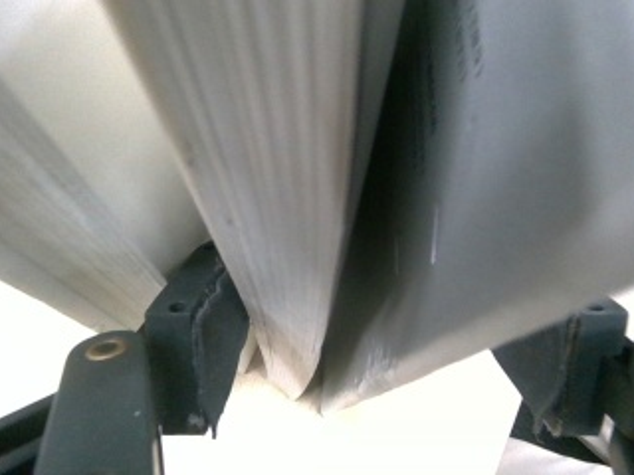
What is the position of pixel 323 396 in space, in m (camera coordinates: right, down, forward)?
(0.003, 0.073, 0.198)

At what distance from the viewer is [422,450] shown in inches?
7.86

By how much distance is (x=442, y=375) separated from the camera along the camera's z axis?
0.703 ft

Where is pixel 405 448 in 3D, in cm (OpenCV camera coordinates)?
(4.1, 9.9, 19.9)

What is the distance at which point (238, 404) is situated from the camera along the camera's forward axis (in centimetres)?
20.4

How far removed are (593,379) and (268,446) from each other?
16.3 centimetres

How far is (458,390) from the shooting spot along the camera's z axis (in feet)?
0.695

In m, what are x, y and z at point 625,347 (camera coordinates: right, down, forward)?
(0.048, 0.017, 0.066)

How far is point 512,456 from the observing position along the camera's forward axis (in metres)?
0.328

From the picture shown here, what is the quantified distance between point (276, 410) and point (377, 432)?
4.9 cm

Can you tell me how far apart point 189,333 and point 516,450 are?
34.9 cm

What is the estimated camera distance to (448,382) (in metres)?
0.213

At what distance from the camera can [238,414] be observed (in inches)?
7.95

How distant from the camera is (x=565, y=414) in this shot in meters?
0.069

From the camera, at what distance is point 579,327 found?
0.216ft
